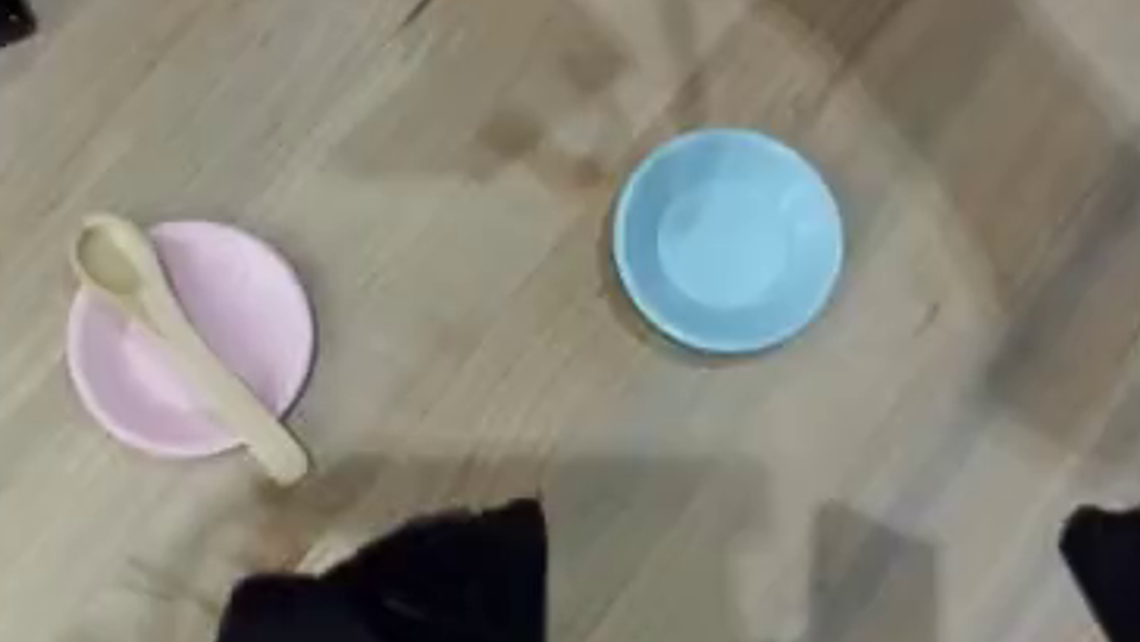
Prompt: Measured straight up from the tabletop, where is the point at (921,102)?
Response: Its height is 0 cm.

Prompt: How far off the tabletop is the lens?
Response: The camera is at 39 cm.

